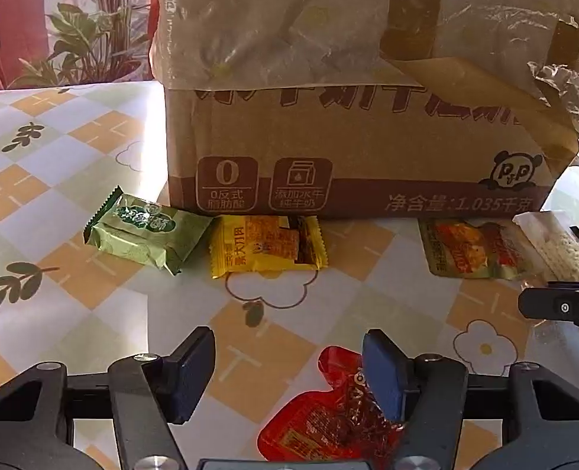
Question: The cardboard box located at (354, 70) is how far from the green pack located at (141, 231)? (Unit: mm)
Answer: Roughly 148 mm

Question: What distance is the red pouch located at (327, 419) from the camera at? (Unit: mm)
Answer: Roughly 190 mm

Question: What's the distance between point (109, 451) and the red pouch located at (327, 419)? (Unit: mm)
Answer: Roughly 100 mm

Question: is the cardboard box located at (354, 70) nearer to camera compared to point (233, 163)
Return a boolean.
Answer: True

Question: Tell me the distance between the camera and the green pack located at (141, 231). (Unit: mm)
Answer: Roughly 246 mm

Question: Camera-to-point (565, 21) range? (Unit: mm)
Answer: Roughly 203 mm

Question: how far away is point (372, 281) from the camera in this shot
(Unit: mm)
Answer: Roughly 263 mm

